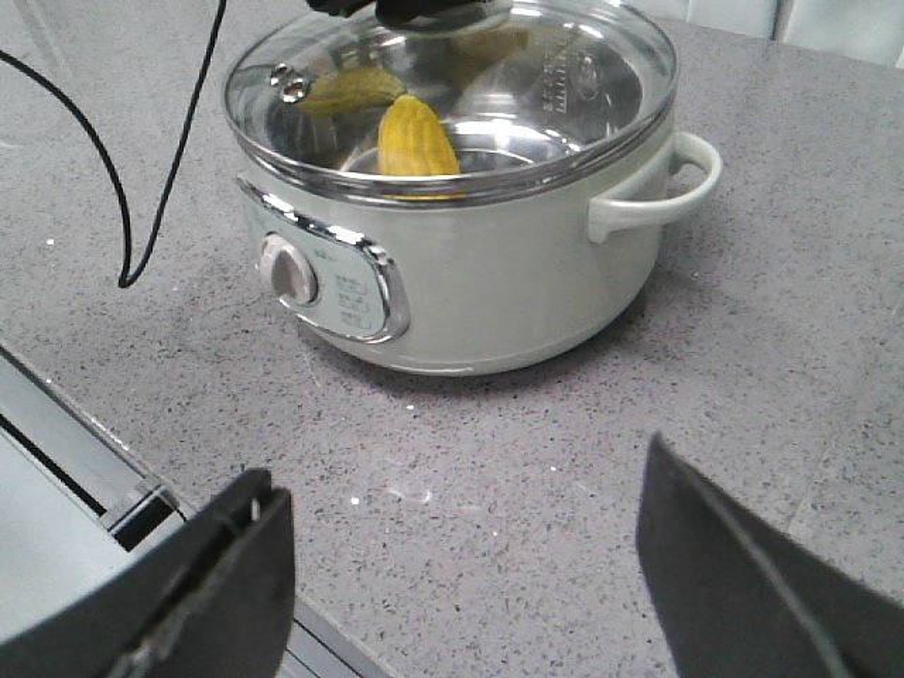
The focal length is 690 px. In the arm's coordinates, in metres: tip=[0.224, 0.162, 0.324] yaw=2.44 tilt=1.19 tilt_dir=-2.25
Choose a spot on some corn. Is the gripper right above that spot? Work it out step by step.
Corn: pixel (413, 147)
Where the gripper would land: below the image
Gap right in the image ~ -0.032 m
Gap up in the image ~ 0.307 m
Image right, in the arm's axes = (cos(yaw), sin(yaw)) = (cos(2.44), sin(2.44)) = (-0.764, 0.645)
Image up, in the arm's axes = (-sin(yaw), cos(yaw)) = (-0.645, -0.764)
Move = gap right * image right + gap up * image up = -0.032 * (-0.764, 0.645) + 0.307 * (-0.645, -0.764) = (-0.174, -0.255) m
Goal = tip + move = (0.224, 0.162) + (-0.174, -0.255) = (0.050, -0.093) m
Distance to move = sqrt((-0.174)**2 + (-0.255)**2) = 0.309 m
Lined up (within 0.02 m)? 0.309 >= 0.02, so no
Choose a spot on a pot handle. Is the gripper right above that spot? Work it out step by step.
Pot handle: pixel (610, 215)
Where the gripper would land: below the image
Gap right in the image ~ 0.064 m
Gap up in the image ~ 0.199 m
Image right, in the arm's axes = (cos(yaw), sin(yaw)) = (cos(2.44), sin(2.44)) = (-0.764, 0.645)
Image up, in the arm's axes = (-sin(yaw), cos(yaw)) = (-0.645, -0.764)
Move = gap right * image right + gap up * image up = 0.064 * (-0.764, 0.645) + 0.199 * (-0.645, -0.764) = (-0.177, -0.111) m
Goal = tip + move = (0.224, 0.162) + (-0.177, -0.111) = (0.047, 0.051) m
Distance to move = sqrt((-0.177)**2 + (-0.111)**2) = 0.209 m
Lined up (within 0.02 m)? 0.209 >= 0.02, so no
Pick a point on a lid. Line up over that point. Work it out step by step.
Lid: pixel (541, 95)
Where the gripper would land: below the image
Gap right in the image ~ 0.051 m
Gap up in the image ~ 0.377 m
Image right, in the arm's axes = (cos(yaw), sin(yaw)) = (cos(2.44), sin(2.44)) = (-0.764, 0.645)
Image up, in the arm's axes = (-sin(yaw), cos(yaw)) = (-0.645, -0.764)
Move = gap right * image right + gap up * image up = 0.051 * (-0.764, 0.645) + 0.377 * (-0.645, -0.764) = (-0.282, -0.255) m
Goal = tip + move = (0.224, 0.162) + (-0.282, -0.255) = (-0.058, -0.093) m
Distance to move = sqrt((-0.282)**2 + (-0.255)**2) = 0.380 m
Lined up already (within 0.02 m)? 0.380 >= 0.02, so no
